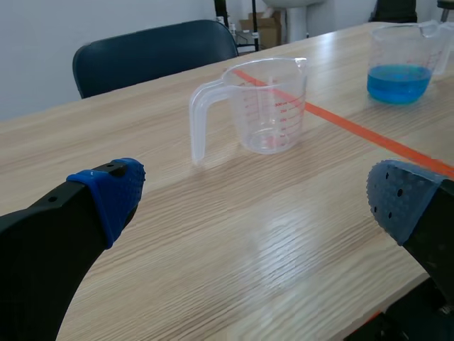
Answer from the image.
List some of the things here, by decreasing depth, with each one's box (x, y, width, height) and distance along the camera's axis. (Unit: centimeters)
- cardboard box: [240, 11, 42, 38], 249.7 cm
- white pedestal sink: [263, 0, 62, 43], 238.3 cm
- dark blue chair: [73, 20, 165, 78], 69.3 cm
- blue liquid: [367, 65, 64, 39], 37.1 cm
- clear plastic measuring cup: [367, 21, 87, 83], 35.5 cm
- clear plastic measuring cup: [189, 58, 117, 105], 27.0 cm
- orange tape strip: [233, 70, 221, 108], 26.9 cm

